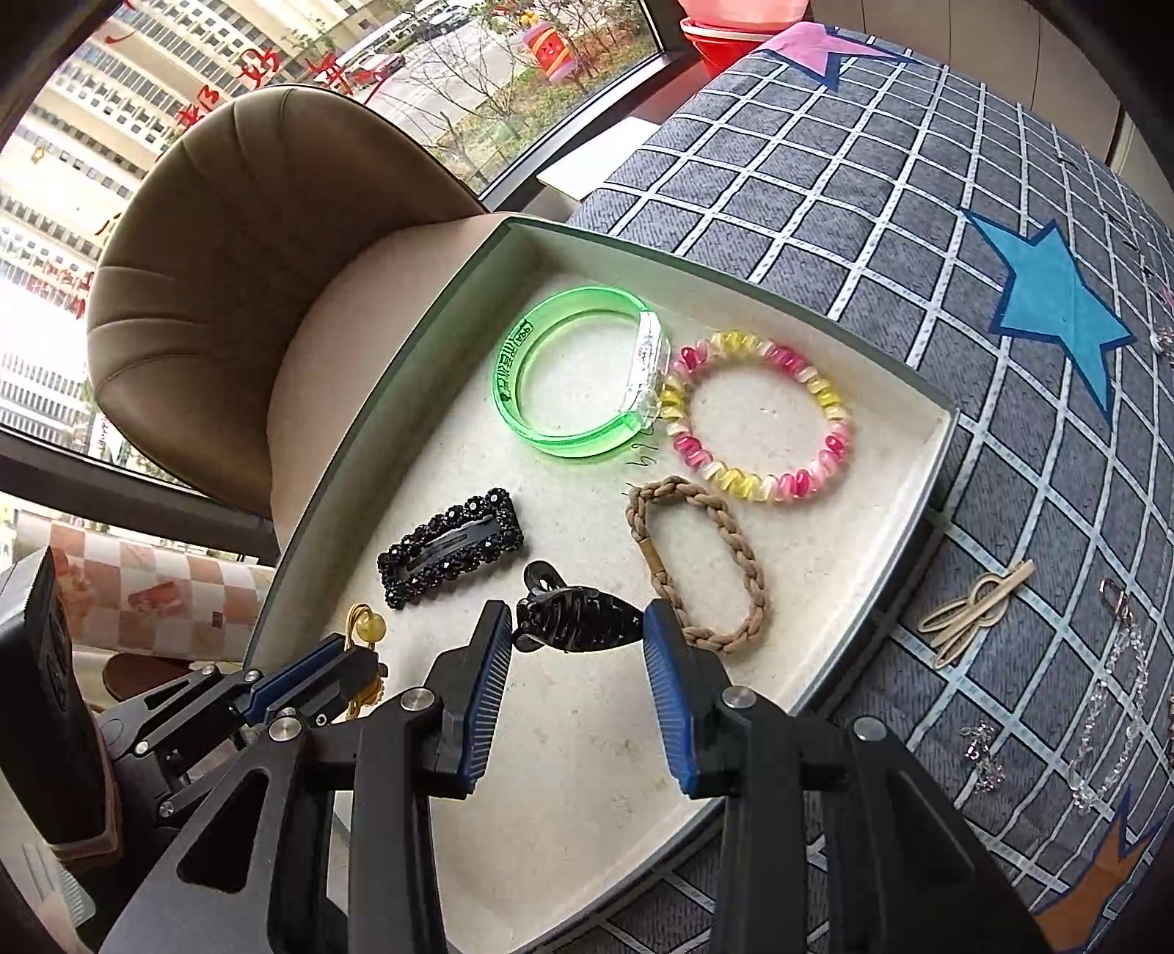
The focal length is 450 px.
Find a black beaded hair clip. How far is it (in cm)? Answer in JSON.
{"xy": [448, 551], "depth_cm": 18.3}
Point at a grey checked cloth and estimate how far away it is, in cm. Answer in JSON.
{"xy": [879, 219], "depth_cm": 15.3}
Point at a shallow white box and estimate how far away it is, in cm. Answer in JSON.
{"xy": [879, 571], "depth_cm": 11.1}
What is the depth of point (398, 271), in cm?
47.2
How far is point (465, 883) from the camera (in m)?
0.16
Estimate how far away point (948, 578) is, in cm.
12.0
